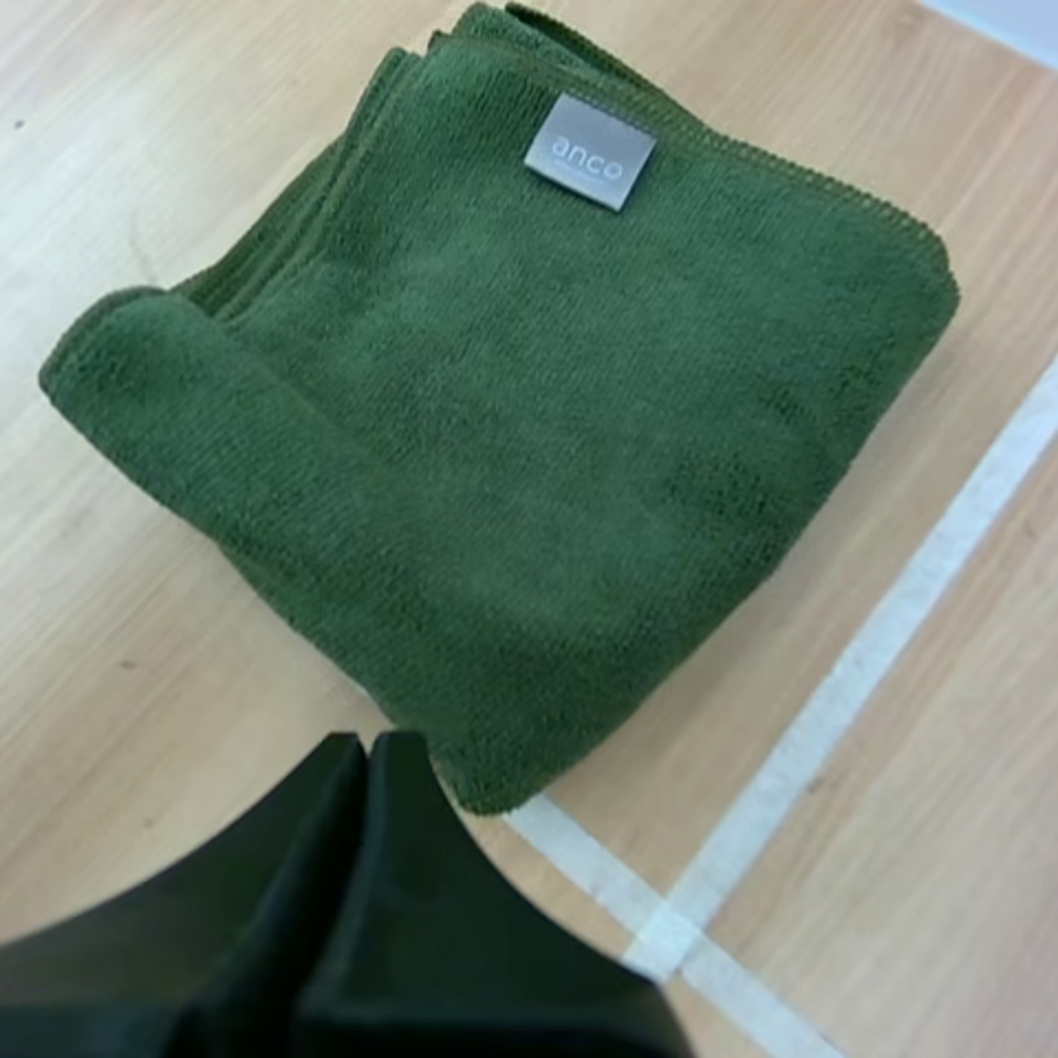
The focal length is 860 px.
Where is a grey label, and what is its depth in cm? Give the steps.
Position in the image: (587, 148)
Endpoints: (541, 128), (636, 175)
Apparent size = √((636 - 541)² + (175 - 128)²) = 106 px
True size ≈ 3.1 cm
Distance = focal length · true size / apparent size = 860 · 3.1 / 106 = 25.2 cm
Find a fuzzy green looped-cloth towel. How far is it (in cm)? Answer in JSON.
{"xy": [503, 428], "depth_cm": 23.1}
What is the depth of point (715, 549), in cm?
21.5
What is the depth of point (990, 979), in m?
0.210
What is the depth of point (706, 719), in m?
0.232
